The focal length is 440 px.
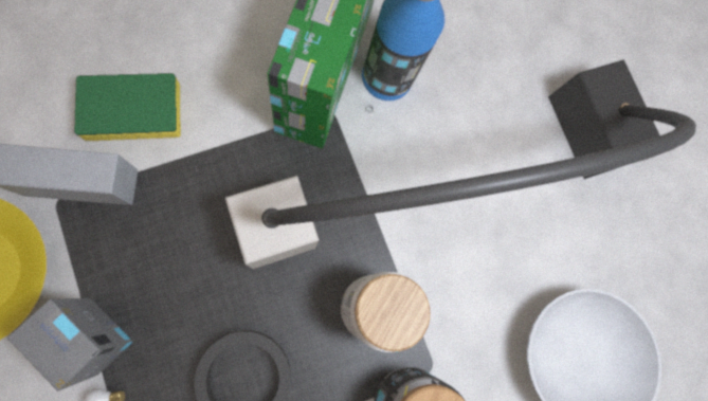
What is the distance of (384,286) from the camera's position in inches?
16.09

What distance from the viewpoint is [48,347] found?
38.8cm

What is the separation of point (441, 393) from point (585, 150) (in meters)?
0.352

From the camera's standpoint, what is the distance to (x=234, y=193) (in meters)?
0.523

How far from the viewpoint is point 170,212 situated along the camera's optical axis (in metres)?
0.509

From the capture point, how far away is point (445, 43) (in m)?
0.602

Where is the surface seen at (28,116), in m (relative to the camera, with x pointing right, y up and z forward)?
(-0.383, 0.098, 0.511)

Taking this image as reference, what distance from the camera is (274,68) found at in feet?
1.314

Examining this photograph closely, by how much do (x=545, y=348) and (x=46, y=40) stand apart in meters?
0.706

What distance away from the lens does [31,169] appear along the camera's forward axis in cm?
44.0

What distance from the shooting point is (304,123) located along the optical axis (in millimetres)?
485

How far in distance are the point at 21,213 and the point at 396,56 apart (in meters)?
0.435

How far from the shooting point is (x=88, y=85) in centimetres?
50.2

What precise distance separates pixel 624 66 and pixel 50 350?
684 mm

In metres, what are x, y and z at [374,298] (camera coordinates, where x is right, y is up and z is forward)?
(0.018, -0.090, 0.405)

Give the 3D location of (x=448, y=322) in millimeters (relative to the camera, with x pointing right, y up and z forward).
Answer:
(110, -143, 525)
